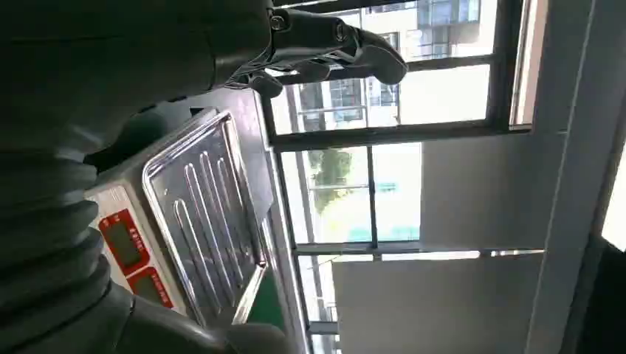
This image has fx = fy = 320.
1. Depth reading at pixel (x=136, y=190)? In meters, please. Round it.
Around 0.4 m.
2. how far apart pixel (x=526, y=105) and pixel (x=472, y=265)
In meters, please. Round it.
Around 1.7 m.
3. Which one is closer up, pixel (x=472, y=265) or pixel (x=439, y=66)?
Pixel (x=439, y=66).
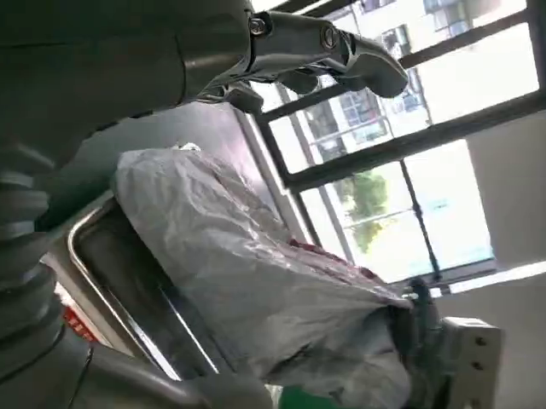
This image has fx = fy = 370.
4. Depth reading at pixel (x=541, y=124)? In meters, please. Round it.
Around 2.6 m.
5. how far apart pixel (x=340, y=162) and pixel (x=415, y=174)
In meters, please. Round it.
Around 0.7 m.
